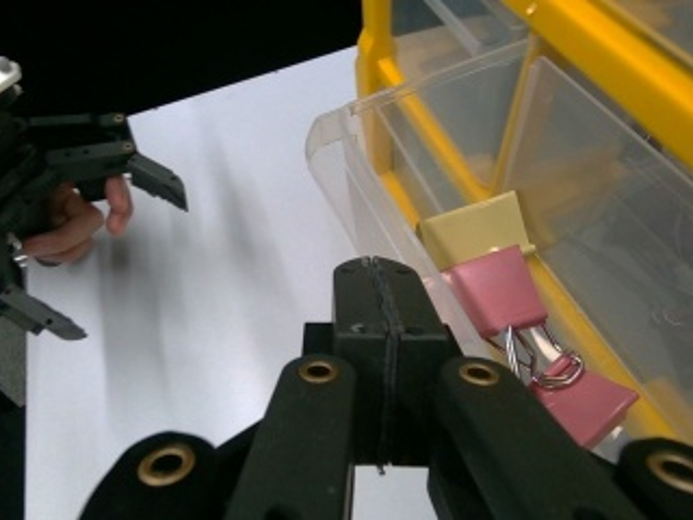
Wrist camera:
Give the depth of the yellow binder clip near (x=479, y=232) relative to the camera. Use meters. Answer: 0.196 meters, roughly.
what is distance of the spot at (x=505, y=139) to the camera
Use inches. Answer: The spot at (x=505, y=139) sits about 7.3 inches away.
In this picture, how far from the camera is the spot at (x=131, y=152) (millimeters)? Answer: I'd say 270 millimeters.
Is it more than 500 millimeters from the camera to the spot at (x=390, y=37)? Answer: No.
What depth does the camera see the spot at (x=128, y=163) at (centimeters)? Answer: 27.0 centimeters or so.
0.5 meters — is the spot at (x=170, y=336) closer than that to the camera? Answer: Yes.
